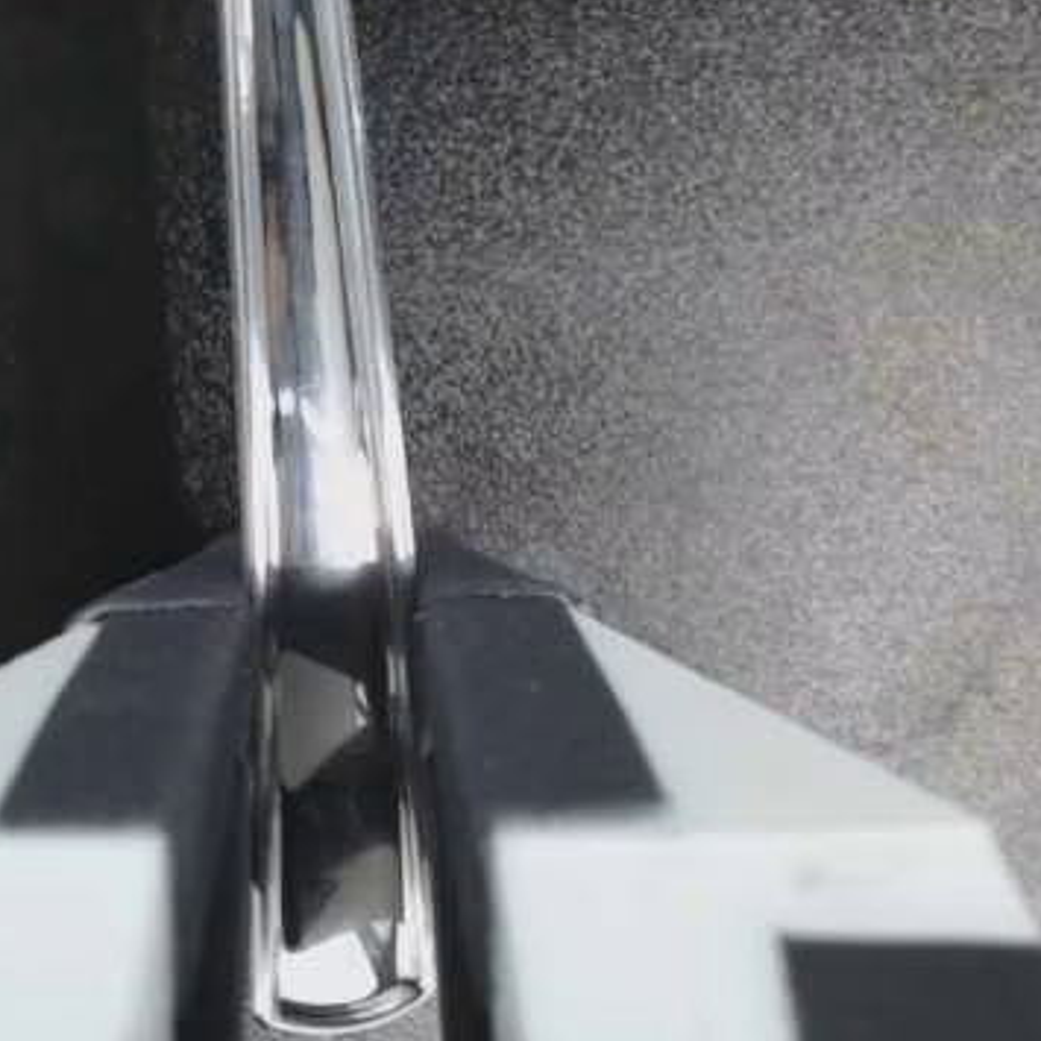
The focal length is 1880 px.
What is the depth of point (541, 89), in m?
0.172
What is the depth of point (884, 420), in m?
0.179
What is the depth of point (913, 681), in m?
0.182
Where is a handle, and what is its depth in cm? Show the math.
Position in the image: (297, 300)
Edge pixels: (239, 417), (400, 412)
Apparent span = √((400 − 239)² + (417 − 412)²) = 161 px
True span ≈ 1.1 cm
Depth = focal length × true span / apparent span = 1880 × 1.1 / 161 = 12.8 cm
